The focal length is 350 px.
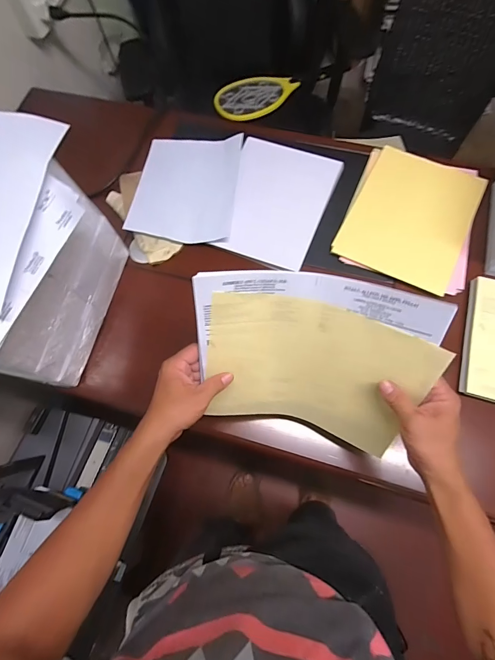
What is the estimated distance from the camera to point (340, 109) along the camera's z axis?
76.47 inches

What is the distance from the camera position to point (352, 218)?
2.244ft

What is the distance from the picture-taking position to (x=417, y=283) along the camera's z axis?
63.2 centimetres

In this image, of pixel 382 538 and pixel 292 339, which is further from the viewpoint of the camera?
pixel 382 538

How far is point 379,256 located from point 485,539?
47.4 centimetres

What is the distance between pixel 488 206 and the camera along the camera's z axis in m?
0.685

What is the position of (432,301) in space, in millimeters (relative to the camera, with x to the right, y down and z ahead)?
(184, -28, 346)

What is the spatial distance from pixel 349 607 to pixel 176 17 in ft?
5.233

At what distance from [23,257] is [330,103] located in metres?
1.188

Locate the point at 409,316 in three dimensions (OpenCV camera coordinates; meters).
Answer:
(0.171, -0.014, 0.364)

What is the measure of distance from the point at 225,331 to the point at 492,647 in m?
0.386

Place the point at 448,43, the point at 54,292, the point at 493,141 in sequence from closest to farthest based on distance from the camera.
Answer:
the point at 54,292 → the point at 448,43 → the point at 493,141

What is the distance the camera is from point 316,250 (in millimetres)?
663

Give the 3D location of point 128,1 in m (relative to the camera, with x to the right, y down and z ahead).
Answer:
(-0.373, -1.030, 1.088)

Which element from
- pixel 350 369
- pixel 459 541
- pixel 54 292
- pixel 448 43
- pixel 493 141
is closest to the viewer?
pixel 459 541

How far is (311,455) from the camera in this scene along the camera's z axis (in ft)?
1.899

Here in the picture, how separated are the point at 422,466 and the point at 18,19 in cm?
118.1

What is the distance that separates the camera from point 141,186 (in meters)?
0.712

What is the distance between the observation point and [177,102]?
52.76 inches

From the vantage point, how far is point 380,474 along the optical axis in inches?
21.99

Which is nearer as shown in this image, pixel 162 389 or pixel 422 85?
pixel 162 389

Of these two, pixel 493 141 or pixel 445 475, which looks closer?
pixel 445 475

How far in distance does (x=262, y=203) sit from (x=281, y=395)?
0.403 metres
